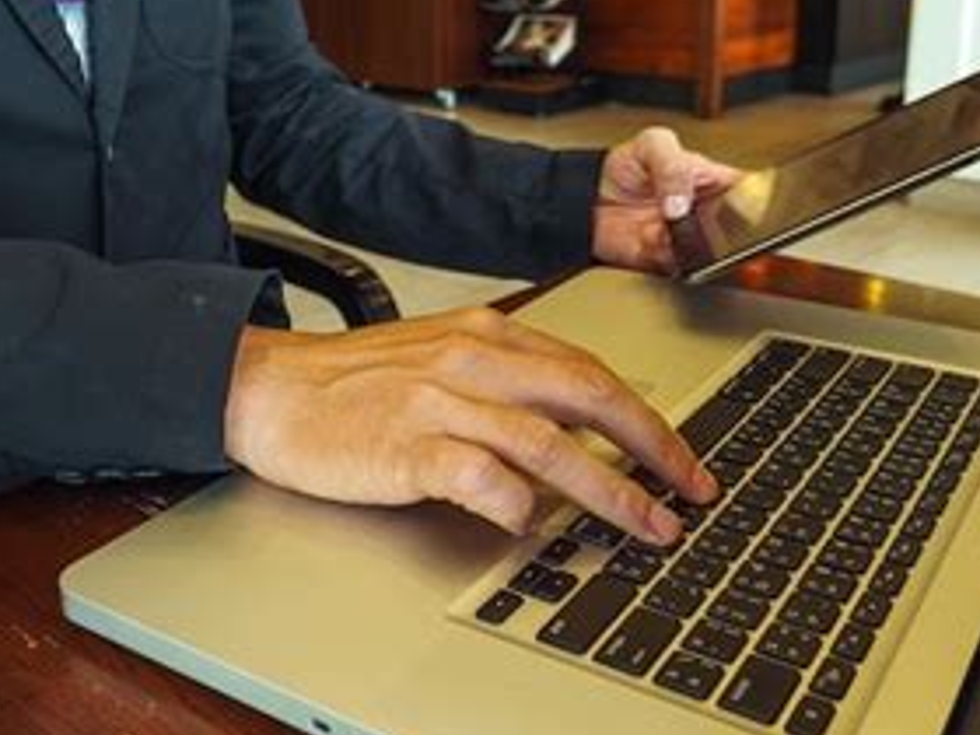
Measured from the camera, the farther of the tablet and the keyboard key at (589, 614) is the tablet.
